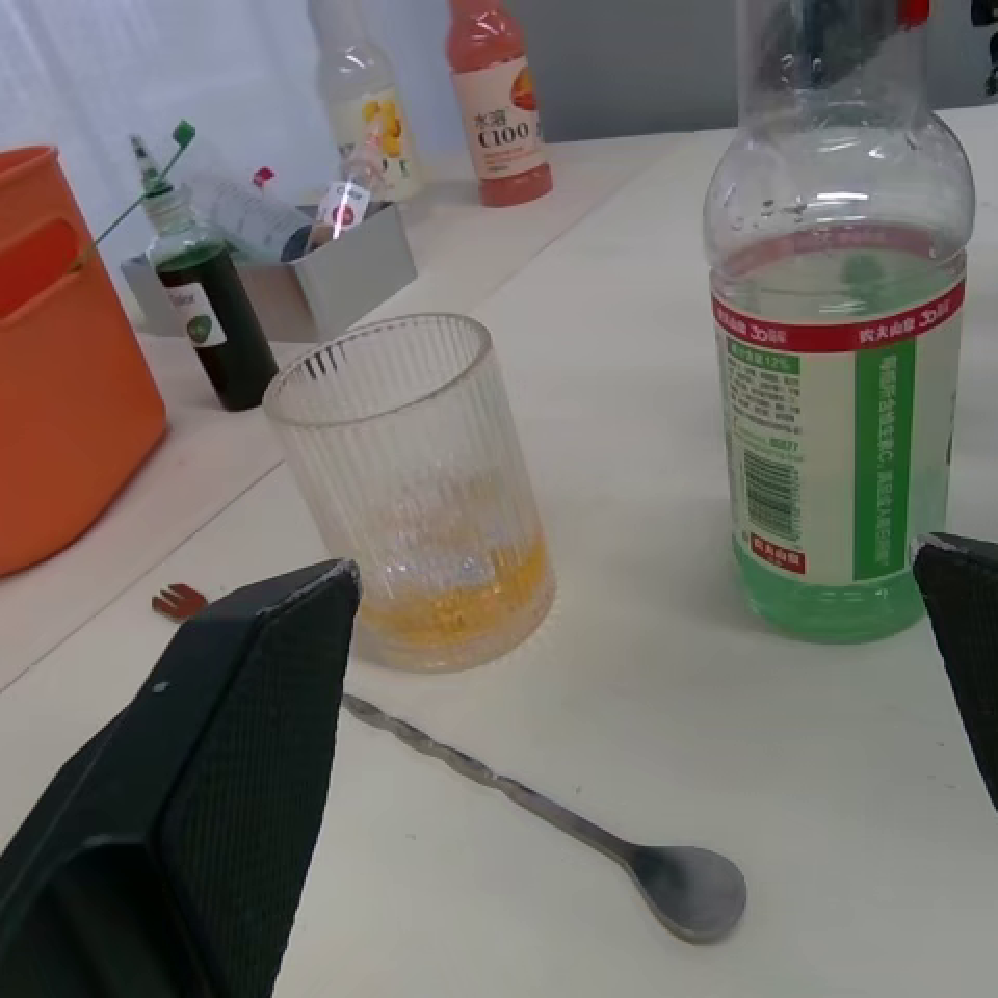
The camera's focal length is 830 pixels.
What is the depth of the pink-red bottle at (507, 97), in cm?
65.3
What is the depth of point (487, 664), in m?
0.264
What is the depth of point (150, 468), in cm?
42.8
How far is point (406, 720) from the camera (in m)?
0.251
